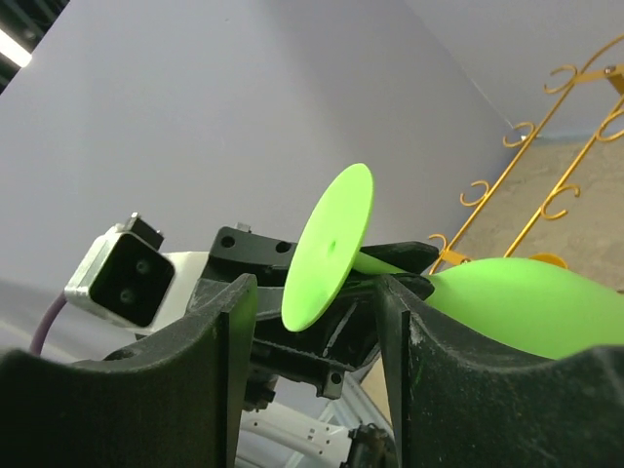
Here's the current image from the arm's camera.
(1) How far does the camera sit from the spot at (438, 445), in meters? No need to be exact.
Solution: 0.07
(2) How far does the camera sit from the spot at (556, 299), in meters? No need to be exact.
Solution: 0.17
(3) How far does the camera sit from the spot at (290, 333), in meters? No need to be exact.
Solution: 0.20
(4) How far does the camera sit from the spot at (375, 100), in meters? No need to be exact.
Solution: 0.85
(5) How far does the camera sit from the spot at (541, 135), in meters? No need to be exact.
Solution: 0.91
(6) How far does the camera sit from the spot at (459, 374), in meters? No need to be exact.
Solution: 0.06
